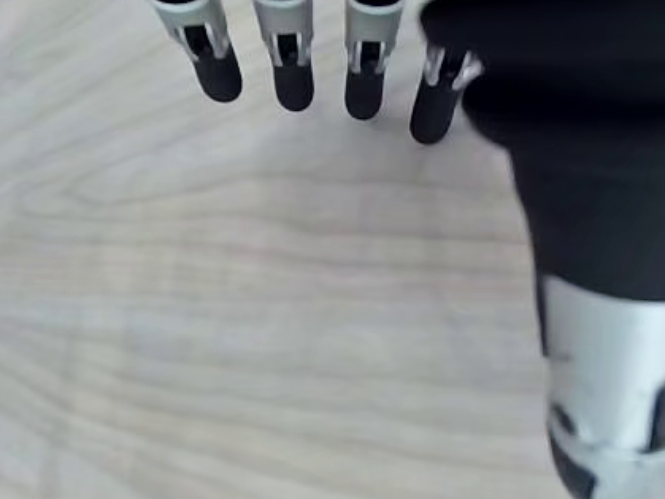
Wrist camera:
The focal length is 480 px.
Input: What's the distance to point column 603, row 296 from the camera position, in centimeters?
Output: About 5.0 cm.
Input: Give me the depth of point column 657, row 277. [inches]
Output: 1.8 in.
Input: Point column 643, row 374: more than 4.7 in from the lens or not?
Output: no
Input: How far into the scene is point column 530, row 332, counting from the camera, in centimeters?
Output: Roughly 13.7 cm.
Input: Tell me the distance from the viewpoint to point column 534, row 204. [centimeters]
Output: I'd estimate 5.1 cm.
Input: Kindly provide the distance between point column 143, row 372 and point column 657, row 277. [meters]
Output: Roughly 0.248 m in a straight line.
